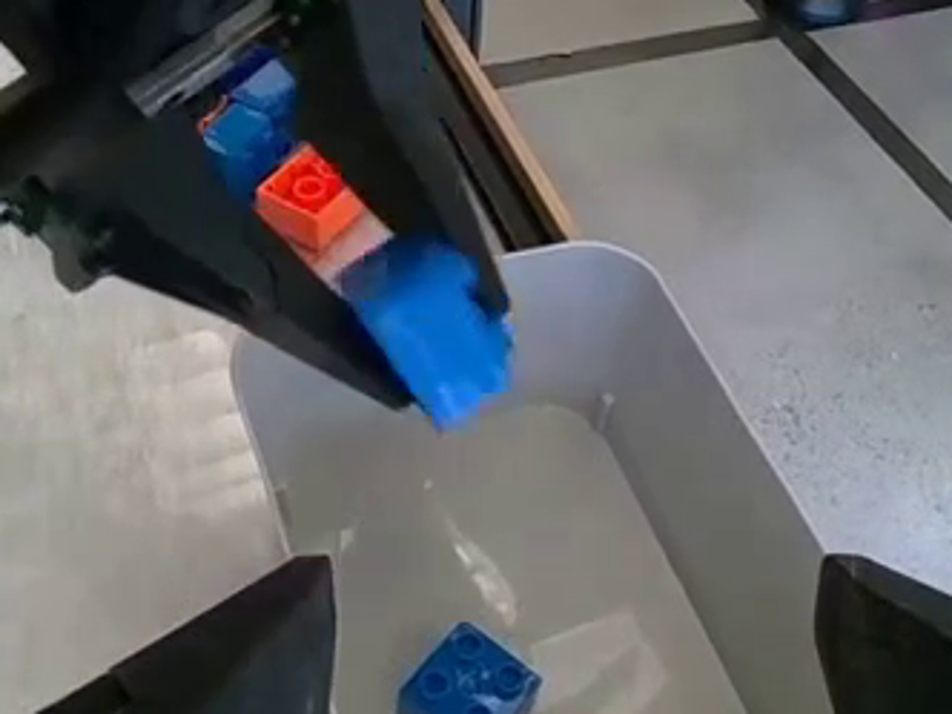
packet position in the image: no packet visible
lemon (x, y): not in view
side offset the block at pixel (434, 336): left 0.020 m
